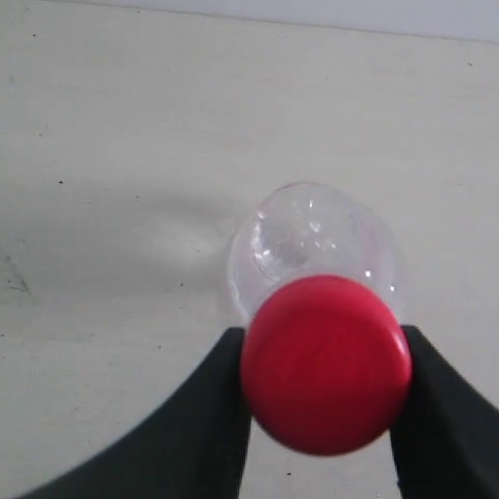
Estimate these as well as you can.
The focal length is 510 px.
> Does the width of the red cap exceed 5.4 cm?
no
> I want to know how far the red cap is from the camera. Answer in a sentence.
In camera coordinates, the red cap has a depth of 8.9 cm.
